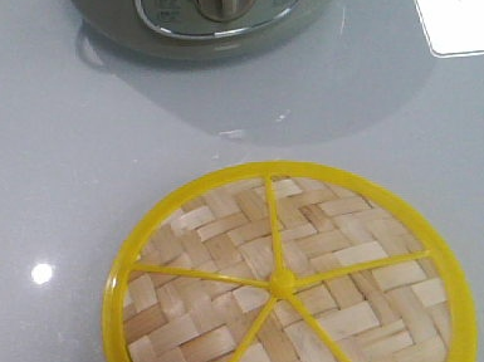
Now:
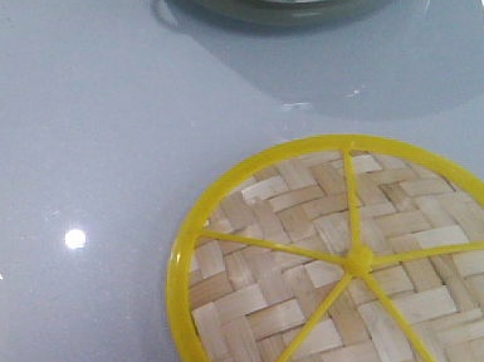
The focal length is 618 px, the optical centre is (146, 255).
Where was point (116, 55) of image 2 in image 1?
[44, 99]
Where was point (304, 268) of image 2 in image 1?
[232, 294]
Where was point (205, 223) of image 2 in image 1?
[137, 257]
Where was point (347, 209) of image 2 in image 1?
[270, 233]
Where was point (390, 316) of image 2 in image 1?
[315, 334]
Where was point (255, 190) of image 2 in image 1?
[183, 221]
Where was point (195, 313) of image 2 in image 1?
[131, 347]
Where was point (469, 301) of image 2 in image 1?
[391, 313]
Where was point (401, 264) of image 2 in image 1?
[323, 283]
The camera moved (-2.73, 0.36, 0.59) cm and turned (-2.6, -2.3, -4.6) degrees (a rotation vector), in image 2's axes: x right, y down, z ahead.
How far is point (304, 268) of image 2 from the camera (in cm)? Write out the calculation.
Same point in image 1: (232, 294)
Lens distortion: small
With the camera's turn undone = (232, 294) rotated by (2.6, 2.3, 4.6) degrees = (255, 274)
Shift in x = 255 − 304 = -49 px
Pixels from centre = 255 − 146 = 109 px
Depth = (focal length × move right − pixels from centre × move ahead) ÷ shift = (618 × (-2.73) − 109 × 0.59) ÷ (-49) = (-1687.14 − 64.31) ÷ (-49) = -1751.45 ÷ (-49) = 35.7 cm
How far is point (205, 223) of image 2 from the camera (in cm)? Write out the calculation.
Same point in image 1: (137, 257)
Lens distortion: small
With the camera's turn undone = (137, 257) rotated by (2.6, 2.3, 4.6) degrees = (163, 229)
Shift in x = 163 − 205 = -42 px
Pixels from centre = 163 − 146 = 17 px
Depth = (focal length × move right − pixels from centre × move ahead) ÷ shift = (618 × (-2.73) − 17 × 0.59) ÷ (-42) = (-1687.14 − 10.03) ÷ (-42) = -1697.17 ÷ (-42) = 40.4 cm
